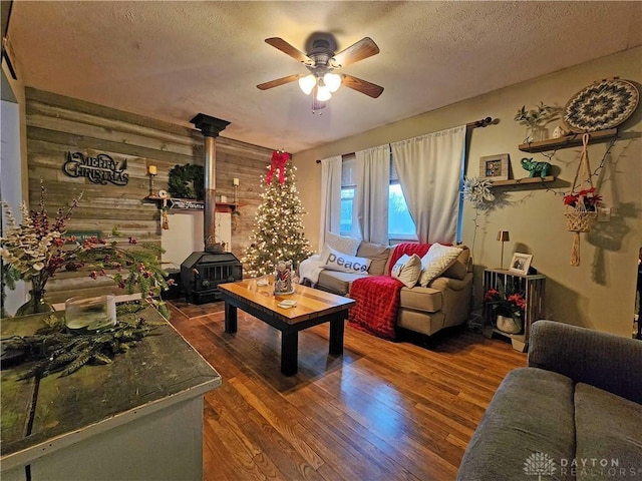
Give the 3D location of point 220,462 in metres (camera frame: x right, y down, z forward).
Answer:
(-0.48, 1.05, 1.32)

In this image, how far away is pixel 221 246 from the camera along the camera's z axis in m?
4.18

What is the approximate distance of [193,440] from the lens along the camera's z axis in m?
0.73

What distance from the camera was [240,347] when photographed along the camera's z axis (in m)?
2.51

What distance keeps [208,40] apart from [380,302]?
8.97 feet

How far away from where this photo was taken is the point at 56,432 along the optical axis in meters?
0.54

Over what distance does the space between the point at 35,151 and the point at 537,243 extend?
5.47 m

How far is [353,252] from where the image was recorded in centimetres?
397

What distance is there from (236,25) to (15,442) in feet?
8.20

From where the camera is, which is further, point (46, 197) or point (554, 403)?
point (46, 197)

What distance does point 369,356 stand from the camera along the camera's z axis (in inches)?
94.3

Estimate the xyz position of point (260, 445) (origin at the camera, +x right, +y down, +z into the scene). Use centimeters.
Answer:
(-31, 104, 142)

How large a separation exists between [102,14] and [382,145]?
315 cm

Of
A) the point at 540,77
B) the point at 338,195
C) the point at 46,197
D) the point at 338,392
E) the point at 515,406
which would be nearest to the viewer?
the point at 515,406

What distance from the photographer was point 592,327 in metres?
2.44

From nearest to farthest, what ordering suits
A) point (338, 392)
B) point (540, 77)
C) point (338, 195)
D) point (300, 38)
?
point (338, 392) → point (300, 38) → point (540, 77) → point (338, 195)

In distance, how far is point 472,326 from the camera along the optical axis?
3.04 m

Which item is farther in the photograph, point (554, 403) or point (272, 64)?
point (272, 64)

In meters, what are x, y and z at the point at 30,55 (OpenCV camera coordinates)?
(-2.59, -1.65, 2.49)

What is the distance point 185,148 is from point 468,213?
4.07m

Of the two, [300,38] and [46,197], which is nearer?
[300,38]

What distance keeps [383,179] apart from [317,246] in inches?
71.2

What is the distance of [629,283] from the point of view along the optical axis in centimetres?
228
